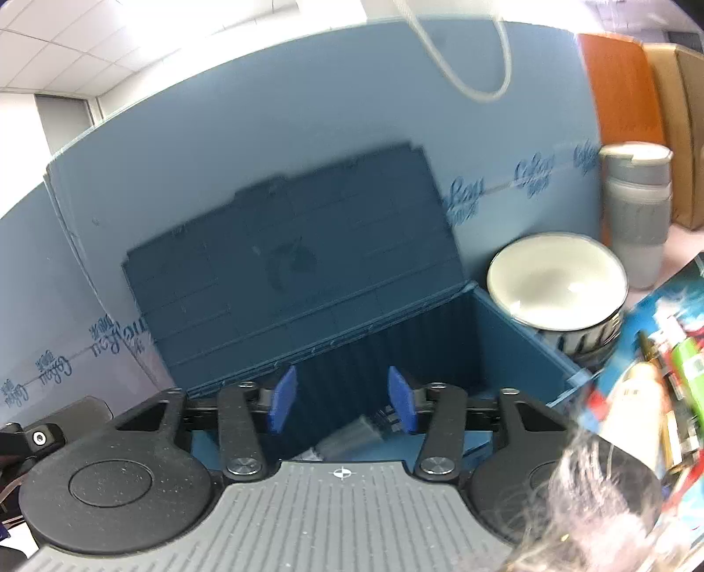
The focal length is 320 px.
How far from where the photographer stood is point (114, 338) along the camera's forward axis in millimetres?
185

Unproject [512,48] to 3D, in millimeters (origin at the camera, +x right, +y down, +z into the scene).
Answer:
(129, -184, 169)

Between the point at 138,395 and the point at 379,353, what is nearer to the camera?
the point at 379,353

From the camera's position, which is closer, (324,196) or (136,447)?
(136,447)

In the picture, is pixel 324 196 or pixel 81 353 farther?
pixel 81 353

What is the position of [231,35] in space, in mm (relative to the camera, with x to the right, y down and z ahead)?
(-1235, -2942, 2748)

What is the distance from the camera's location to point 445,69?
16.9 cm

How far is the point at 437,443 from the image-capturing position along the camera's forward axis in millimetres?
64

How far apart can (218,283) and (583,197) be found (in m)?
0.312

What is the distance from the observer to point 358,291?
19.1cm

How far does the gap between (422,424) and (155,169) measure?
0.179m

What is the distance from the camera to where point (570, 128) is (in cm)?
20.5

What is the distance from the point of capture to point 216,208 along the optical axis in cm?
17.2

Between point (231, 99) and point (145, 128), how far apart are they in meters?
0.052

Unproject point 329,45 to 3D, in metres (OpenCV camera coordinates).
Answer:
(-0.006, -0.142, 0.150)

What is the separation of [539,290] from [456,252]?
0.247ft

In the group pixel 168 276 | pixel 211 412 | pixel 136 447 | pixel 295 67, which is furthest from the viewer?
pixel 168 276

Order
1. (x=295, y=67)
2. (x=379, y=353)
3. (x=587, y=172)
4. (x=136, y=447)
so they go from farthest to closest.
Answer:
1. (x=587, y=172)
2. (x=379, y=353)
3. (x=295, y=67)
4. (x=136, y=447)

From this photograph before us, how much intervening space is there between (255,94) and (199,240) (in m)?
0.089

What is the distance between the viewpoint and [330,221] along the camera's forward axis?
0.182 m

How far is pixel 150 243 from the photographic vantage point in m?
0.169

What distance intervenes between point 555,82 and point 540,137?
5.9 cm

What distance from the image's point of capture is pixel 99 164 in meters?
0.143
